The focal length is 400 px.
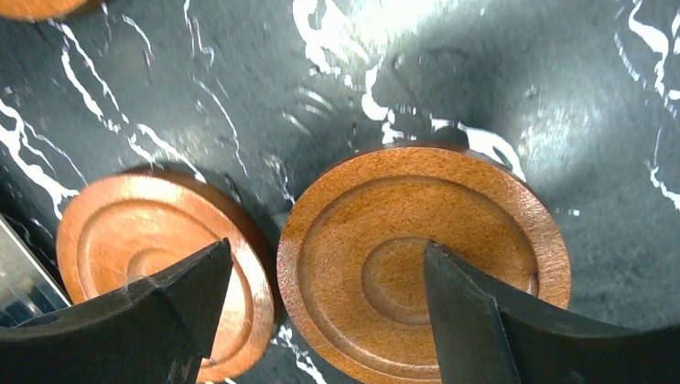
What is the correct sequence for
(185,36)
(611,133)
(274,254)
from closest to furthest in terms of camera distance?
(611,133) → (185,36) → (274,254)

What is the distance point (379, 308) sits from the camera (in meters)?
0.158

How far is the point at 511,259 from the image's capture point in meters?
0.138

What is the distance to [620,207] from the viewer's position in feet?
0.437

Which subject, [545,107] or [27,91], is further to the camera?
[27,91]

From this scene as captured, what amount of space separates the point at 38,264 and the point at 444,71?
20.6 cm

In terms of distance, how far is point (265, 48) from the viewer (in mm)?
143

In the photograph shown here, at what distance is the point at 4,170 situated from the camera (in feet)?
0.624

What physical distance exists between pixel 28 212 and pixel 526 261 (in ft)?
0.748

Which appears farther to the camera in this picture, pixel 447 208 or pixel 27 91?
pixel 27 91

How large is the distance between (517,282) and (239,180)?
4.48 inches

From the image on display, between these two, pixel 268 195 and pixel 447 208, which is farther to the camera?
pixel 268 195

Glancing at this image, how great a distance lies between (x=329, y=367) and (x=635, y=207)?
0.142 m

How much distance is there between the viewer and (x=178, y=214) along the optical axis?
16.4 centimetres

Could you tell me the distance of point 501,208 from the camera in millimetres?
131

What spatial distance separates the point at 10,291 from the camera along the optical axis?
21.8 centimetres

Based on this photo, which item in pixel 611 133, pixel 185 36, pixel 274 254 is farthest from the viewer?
pixel 274 254

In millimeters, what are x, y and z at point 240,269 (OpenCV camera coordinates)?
(-42, 33, 167)

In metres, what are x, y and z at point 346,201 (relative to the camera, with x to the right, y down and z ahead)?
(0.002, 0.004, 0.146)

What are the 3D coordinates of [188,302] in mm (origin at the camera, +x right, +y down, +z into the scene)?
(-42, 30, 108)

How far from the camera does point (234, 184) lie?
6.48 inches

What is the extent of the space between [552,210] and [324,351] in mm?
105

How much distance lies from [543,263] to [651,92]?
2.44 inches
